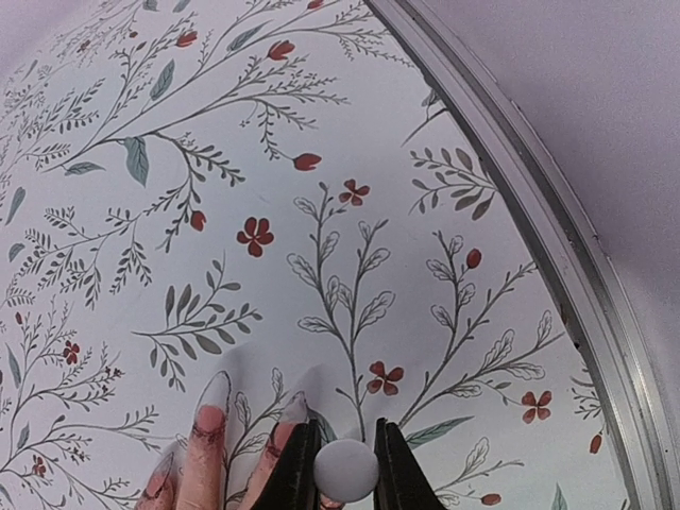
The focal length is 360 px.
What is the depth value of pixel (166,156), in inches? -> I'd say 6.7 inches.
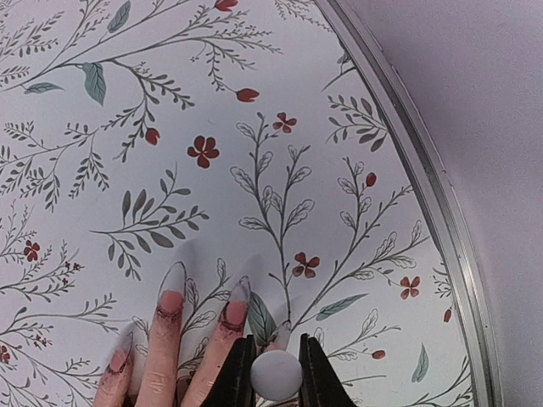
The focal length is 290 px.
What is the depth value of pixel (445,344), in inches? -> I'd say 5.6 inches.
